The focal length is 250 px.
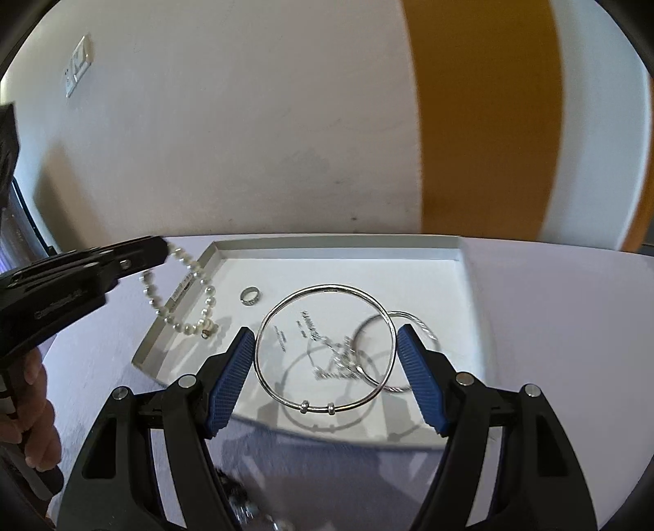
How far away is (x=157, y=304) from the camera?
0.488 ft

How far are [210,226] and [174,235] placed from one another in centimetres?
11.9

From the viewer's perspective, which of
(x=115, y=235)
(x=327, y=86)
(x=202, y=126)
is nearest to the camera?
(x=327, y=86)

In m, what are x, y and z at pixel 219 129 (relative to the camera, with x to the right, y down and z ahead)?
(-0.137, -0.178, 0.272)

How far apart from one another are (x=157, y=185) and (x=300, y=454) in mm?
457

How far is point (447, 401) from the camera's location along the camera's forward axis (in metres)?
0.064

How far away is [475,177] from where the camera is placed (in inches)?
8.53

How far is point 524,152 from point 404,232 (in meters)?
0.182

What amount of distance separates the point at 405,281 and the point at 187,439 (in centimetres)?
22.0

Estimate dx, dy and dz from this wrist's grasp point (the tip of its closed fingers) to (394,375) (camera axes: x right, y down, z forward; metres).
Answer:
(0.049, 0.043, 0.038)

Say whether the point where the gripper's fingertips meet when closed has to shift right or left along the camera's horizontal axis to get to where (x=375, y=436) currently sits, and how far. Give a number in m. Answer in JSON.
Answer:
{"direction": "right", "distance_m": 0.032}

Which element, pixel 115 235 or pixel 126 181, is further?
pixel 115 235

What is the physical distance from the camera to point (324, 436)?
5.63 inches

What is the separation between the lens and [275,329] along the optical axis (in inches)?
8.67

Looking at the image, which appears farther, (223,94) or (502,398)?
(223,94)

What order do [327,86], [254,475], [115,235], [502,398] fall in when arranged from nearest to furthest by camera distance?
[502,398] < [254,475] < [327,86] < [115,235]

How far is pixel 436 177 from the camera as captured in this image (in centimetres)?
23.3

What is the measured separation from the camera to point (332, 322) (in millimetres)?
215

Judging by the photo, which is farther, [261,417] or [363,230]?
[363,230]

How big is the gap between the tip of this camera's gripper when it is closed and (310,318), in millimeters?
95

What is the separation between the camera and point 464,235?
26.7 centimetres

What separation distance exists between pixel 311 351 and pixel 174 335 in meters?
0.158

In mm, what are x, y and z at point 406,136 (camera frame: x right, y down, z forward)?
(84, -135, 227)

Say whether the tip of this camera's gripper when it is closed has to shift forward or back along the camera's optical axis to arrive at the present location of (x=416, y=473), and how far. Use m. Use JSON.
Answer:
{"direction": "back", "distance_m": 0.018}

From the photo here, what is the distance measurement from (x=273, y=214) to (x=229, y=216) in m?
0.083

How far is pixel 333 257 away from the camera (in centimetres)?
27.6

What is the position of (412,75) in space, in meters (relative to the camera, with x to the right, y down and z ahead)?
(0.083, -0.182, 0.179)
